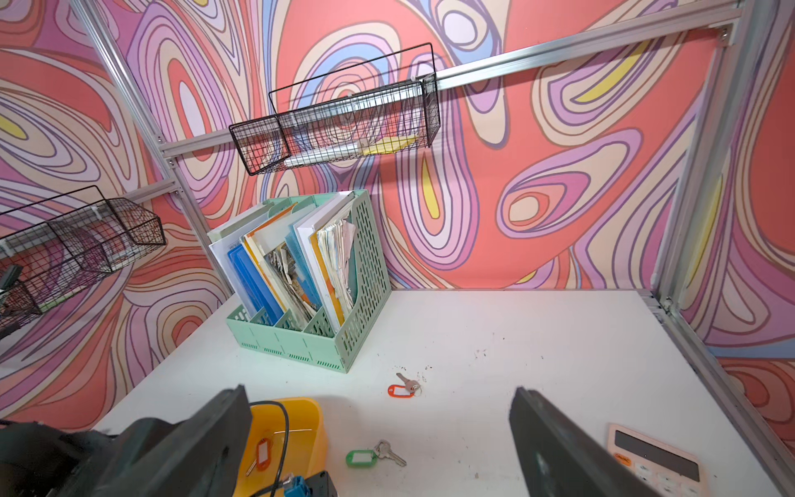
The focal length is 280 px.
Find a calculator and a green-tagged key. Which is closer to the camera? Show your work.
Calculator: at (672, 471), depth ~ 33.0 cm
Green-tagged key: at (360, 458), depth ~ 42.8 cm
Compare the depths: 33.0 < 42.8
Answer: calculator
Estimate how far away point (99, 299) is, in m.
0.658
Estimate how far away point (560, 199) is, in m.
0.569
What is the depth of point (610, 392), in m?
0.431
